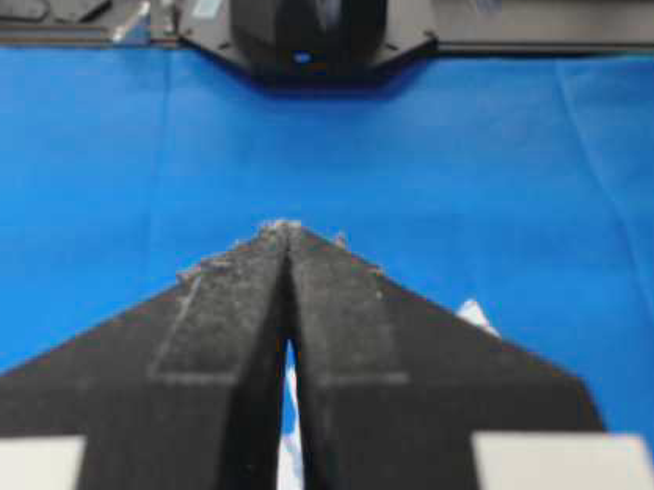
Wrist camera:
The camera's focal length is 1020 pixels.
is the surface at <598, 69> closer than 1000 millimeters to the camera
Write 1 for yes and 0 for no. 1
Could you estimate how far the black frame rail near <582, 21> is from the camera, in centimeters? ~84.5 centimeters
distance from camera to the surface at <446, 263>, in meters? ~0.576 meters
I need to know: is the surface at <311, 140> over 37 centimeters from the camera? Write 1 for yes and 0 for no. 1
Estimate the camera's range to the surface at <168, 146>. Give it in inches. ~26.3 inches
